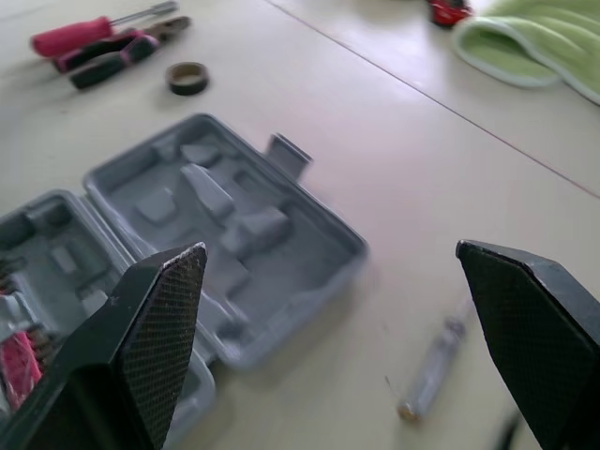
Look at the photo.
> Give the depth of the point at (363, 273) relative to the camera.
25.4 centimetres
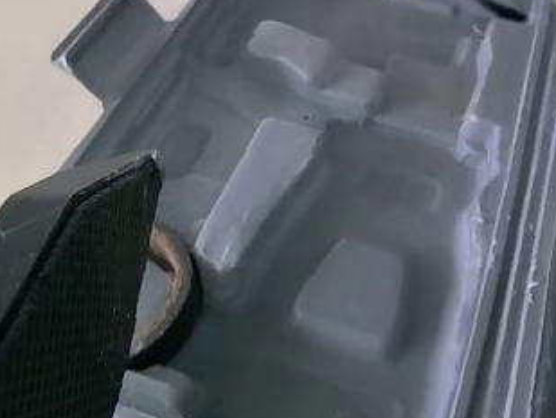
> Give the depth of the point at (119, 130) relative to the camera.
21.2 centimetres
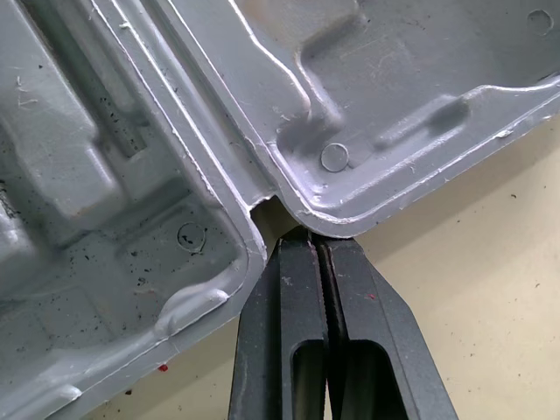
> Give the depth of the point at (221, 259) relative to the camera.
8.7 centimetres
